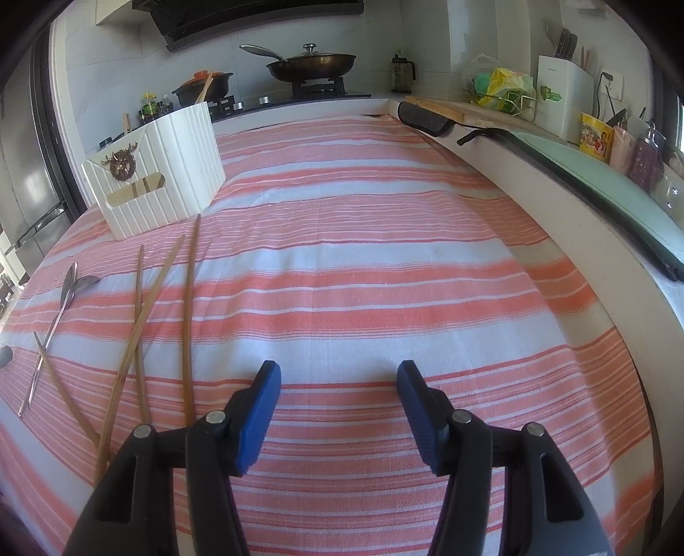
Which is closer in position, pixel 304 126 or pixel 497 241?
pixel 497 241

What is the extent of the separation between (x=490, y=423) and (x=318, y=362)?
0.091 m

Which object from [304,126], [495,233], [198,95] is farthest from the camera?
[198,95]

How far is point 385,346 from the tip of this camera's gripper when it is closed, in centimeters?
2.6

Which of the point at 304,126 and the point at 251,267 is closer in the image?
the point at 251,267

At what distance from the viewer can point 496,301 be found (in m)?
0.144

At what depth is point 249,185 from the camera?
29.2 cm

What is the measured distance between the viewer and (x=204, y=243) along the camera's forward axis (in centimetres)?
21.8

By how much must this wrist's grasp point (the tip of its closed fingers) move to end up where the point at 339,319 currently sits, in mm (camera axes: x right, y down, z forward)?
(0, -23, 18)

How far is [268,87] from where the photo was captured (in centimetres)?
91.2

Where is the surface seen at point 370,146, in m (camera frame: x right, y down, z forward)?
(0.052, -0.240, 0.371)

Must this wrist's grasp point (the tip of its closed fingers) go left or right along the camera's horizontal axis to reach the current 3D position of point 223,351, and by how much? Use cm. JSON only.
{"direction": "left", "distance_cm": 6.5}

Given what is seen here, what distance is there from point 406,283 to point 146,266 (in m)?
0.235

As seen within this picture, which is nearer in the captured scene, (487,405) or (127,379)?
(487,405)

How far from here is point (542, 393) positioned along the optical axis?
0.325ft

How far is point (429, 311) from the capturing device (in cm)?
14.5

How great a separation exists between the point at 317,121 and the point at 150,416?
694mm

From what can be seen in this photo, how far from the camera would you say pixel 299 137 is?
17.71 inches

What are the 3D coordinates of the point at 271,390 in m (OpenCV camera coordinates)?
(-0.027, 0.039, 0.100)

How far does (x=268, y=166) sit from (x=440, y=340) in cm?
32.9

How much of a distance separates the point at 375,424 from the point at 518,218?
23.2 cm

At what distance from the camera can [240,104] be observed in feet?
2.092

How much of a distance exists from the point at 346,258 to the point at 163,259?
0.569 ft

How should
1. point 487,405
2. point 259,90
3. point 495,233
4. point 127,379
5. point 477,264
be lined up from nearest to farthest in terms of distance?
1. point 487,405
2. point 127,379
3. point 477,264
4. point 495,233
5. point 259,90

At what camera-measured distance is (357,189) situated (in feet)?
0.844

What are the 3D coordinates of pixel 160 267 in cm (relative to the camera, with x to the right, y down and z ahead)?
(-16.1, -2.5, 20.0)

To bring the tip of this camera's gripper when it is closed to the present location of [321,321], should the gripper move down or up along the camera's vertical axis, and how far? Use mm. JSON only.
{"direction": "up", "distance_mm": 22}
